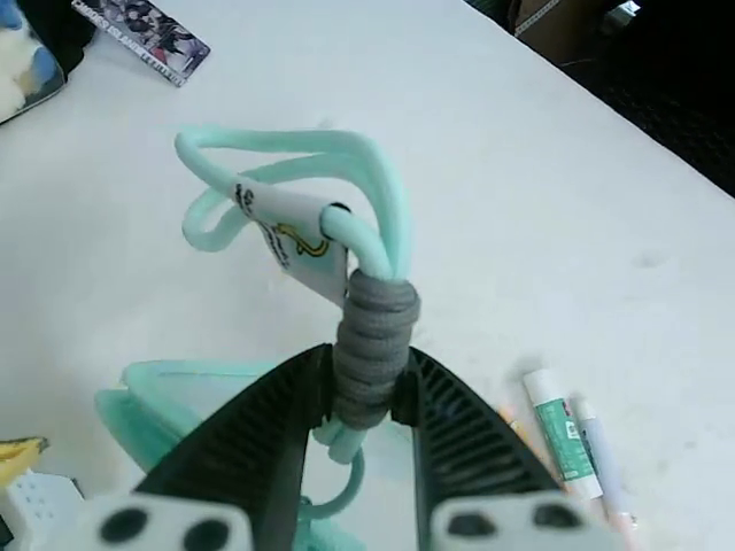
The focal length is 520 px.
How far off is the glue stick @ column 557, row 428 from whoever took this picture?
13.4 inches.
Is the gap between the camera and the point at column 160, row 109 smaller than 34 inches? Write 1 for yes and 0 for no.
1
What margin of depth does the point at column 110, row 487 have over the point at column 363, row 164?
7.3 inches.
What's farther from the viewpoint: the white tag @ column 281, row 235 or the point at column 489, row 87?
The point at column 489, row 87.
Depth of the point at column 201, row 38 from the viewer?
18.0 inches.
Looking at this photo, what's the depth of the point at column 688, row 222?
16.9 inches.
